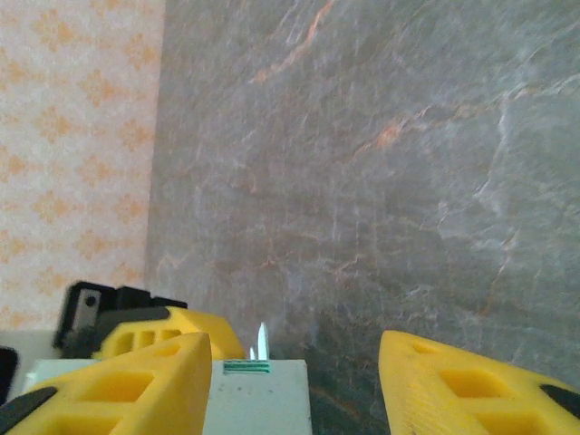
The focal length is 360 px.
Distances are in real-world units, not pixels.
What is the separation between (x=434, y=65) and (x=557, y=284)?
0.365 feet

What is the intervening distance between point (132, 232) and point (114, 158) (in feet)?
0.488

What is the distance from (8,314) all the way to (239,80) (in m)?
0.612

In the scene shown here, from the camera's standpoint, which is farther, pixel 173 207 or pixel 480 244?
pixel 173 207

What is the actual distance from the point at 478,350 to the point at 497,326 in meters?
0.015

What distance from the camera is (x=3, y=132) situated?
0.545 meters

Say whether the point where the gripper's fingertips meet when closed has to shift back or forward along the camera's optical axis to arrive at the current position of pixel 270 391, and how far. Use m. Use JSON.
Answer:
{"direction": "forward", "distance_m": 0.042}

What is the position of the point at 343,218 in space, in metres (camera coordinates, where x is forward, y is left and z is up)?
(0.226, -0.032, -0.003)

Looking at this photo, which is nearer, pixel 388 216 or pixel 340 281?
pixel 388 216

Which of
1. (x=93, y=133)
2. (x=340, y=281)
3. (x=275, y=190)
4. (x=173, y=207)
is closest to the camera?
(x=340, y=281)

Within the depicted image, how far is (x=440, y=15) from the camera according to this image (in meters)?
0.170

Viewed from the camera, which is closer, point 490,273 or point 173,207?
point 490,273

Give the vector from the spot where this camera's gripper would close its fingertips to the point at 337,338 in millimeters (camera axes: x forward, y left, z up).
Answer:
(137, -28, -45)

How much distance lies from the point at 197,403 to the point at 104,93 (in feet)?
2.140

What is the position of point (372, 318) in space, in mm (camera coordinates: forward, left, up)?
(205, -45, -60)

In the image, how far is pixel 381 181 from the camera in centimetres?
20.0

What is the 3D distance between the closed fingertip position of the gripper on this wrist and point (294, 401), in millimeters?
57

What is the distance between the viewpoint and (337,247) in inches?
9.07

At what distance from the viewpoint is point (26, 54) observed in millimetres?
534

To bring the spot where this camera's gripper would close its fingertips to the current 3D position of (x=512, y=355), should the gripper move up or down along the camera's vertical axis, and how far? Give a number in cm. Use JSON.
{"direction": "down", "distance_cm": 2.2}

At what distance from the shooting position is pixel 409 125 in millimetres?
185

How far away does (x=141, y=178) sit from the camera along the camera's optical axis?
676mm

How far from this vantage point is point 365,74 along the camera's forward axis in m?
0.211

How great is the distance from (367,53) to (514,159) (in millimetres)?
110

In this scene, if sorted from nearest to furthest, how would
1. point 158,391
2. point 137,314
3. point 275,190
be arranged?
1. point 158,391
2. point 137,314
3. point 275,190

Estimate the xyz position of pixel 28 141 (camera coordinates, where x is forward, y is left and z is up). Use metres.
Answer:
(0.566, 0.427, 0.117)

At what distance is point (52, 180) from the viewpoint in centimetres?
59.8
